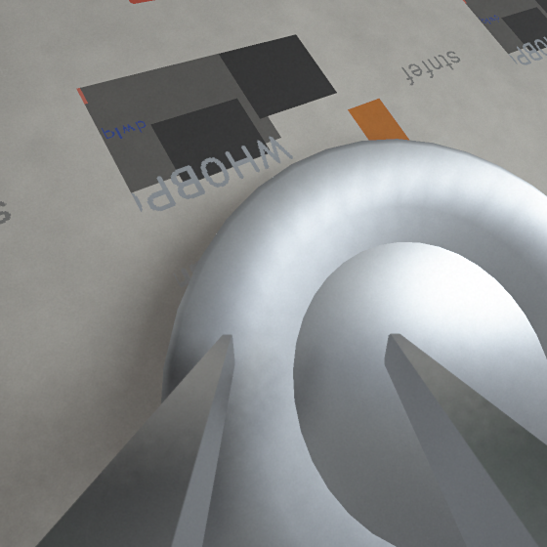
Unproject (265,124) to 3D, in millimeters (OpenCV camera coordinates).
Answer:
(-5, -87, 162)

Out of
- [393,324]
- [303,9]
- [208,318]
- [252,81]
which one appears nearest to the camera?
[208,318]

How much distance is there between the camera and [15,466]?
0.101m

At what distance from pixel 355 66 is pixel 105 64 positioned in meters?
0.154

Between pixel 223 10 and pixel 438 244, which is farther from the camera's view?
pixel 223 10

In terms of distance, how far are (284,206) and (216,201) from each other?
0.038m

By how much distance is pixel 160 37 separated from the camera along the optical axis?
0.165 meters

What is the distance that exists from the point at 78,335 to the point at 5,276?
0.131 ft

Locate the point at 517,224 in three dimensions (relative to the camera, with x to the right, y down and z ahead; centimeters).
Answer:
(13.7, -2.8, 15.6)

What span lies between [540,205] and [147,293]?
0.213 m

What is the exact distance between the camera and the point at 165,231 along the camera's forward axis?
5.28 inches

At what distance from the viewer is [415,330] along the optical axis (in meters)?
0.139

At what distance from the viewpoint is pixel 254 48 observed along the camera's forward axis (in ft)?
0.577

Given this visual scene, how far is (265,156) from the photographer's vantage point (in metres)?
0.156

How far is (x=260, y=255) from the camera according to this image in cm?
12.3

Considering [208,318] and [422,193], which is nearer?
[208,318]

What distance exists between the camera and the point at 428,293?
146mm

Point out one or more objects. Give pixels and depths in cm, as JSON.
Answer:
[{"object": "plate", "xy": [329, 326], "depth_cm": 13.2}]
